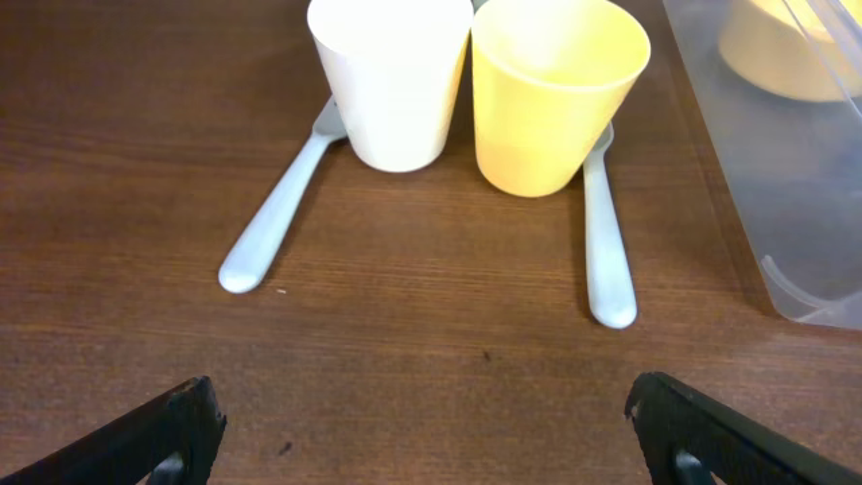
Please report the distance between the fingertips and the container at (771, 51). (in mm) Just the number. 313
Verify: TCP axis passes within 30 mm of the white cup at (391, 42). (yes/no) no
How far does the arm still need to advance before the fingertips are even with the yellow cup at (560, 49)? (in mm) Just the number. 174
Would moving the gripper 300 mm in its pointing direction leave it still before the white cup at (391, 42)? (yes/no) no
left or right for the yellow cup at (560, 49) right
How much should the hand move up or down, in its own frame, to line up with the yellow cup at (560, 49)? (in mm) up: 64
